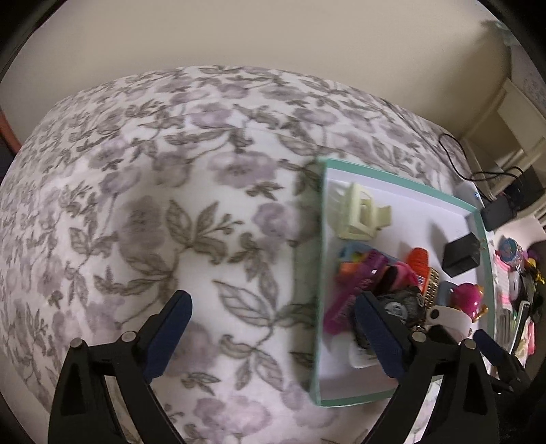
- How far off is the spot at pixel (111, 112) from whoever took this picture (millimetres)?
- 263 millimetres
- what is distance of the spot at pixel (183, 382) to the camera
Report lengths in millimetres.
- 140 millimetres
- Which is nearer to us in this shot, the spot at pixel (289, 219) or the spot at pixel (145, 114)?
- the spot at pixel (289, 219)
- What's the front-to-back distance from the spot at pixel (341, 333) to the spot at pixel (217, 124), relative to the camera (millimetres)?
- 80 millimetres
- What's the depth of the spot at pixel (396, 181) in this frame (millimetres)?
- 217 millimetres
